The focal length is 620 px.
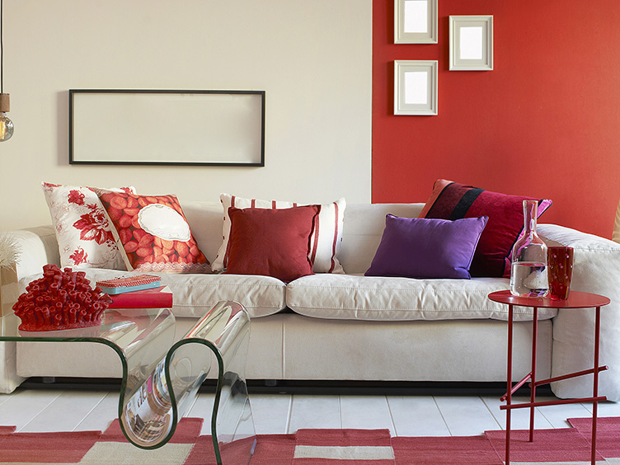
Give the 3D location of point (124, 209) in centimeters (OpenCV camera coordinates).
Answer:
(-85, -10, 289)

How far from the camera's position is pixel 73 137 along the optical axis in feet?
12.4

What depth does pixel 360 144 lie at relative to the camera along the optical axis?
3748mm

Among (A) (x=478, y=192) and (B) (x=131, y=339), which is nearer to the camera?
(B) (x=131, y=339)

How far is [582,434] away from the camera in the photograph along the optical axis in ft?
6.58

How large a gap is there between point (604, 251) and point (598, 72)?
1.76 metres

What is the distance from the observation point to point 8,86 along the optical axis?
380 cm

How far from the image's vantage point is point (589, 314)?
2.30 meters

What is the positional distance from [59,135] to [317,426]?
2.61 meters

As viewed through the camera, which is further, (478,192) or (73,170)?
(73,170)

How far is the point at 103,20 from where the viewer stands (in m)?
3.77

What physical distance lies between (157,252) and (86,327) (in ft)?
4.59

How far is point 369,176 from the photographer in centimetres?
376

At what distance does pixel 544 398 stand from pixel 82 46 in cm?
321

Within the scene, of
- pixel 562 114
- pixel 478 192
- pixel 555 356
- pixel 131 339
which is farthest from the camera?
pixel 562 114

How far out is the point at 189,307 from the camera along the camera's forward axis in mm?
2433

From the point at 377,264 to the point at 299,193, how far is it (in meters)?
1.14

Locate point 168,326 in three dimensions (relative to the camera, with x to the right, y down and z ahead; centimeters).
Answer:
(-40, 27, 178)

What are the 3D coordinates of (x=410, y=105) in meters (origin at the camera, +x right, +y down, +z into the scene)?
(0.61, -0.76, 3.71)

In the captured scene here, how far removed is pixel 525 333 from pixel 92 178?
2695 mm

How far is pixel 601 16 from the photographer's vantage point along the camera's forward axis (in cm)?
362

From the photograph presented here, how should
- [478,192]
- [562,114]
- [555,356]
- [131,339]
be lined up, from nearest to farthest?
[131,339] → [555,356] → [478,192] → [562,114]

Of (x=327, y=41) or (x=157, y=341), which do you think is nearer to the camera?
(x=157, y=341)
